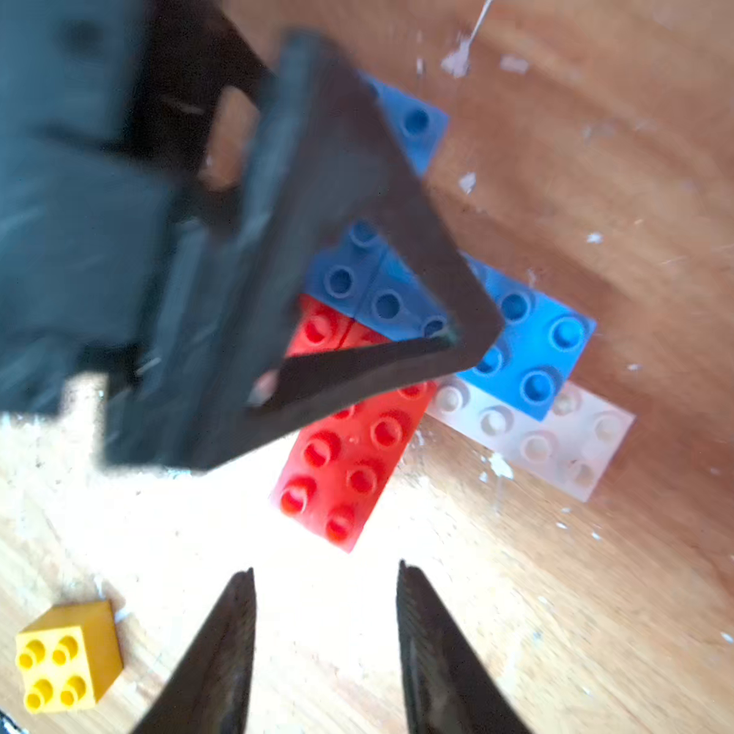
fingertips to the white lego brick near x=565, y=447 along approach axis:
7.1 centimetres
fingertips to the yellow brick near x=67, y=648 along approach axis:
4.1 centimetres
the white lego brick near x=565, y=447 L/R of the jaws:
right
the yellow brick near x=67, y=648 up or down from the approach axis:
down
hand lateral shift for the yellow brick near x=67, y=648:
11.1 centimetres to the left
